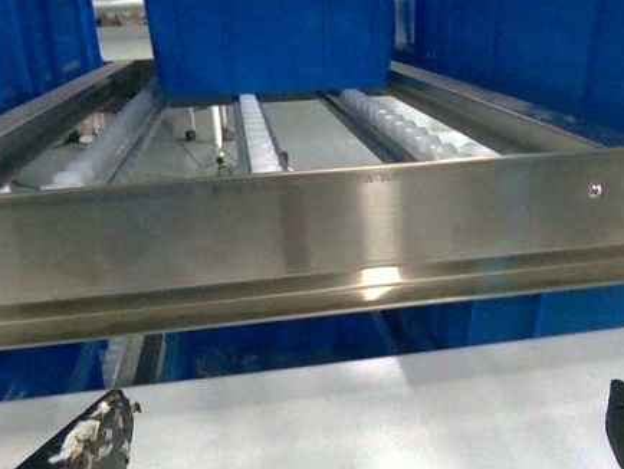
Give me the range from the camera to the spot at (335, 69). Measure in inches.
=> Depth: 33.6 inches.
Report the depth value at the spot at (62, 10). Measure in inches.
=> 36.6 inches or so.
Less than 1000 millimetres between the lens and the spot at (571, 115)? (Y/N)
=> Y
